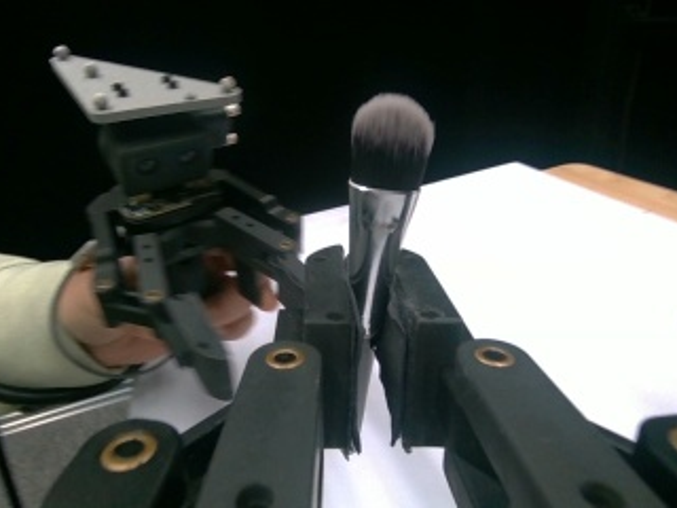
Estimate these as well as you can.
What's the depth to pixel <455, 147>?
109.1 centimeters
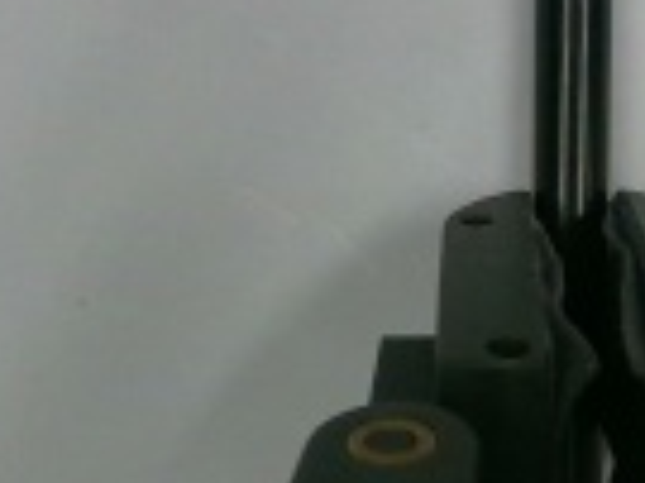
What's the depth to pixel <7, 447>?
11.7 centimeters
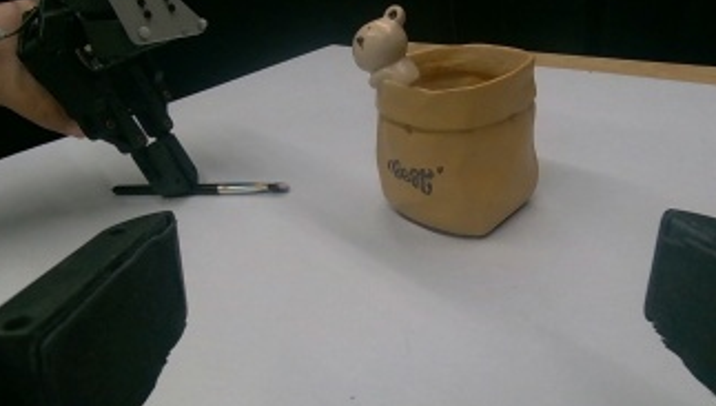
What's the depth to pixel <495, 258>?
22.2 centimeters
